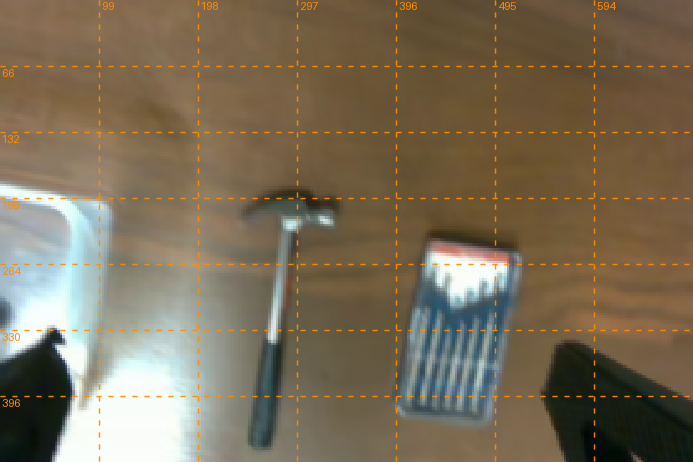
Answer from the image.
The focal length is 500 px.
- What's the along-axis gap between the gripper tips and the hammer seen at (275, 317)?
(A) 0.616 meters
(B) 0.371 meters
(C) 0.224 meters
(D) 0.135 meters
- (C) 0.224 meters
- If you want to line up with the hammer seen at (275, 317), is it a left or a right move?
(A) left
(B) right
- (A) left
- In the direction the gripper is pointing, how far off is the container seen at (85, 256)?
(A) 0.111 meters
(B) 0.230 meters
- (B) 0.230 meters
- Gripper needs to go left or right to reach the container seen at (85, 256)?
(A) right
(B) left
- (B) left
